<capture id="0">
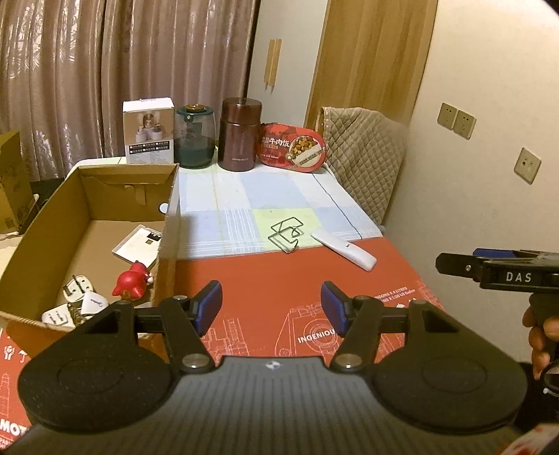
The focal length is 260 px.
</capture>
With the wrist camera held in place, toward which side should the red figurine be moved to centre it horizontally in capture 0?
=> Right
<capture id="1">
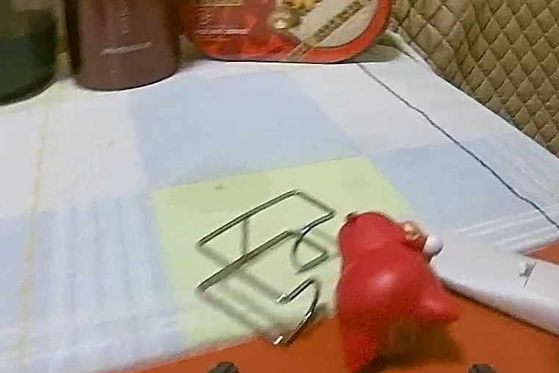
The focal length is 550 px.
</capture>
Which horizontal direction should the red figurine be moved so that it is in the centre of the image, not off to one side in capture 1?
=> Left
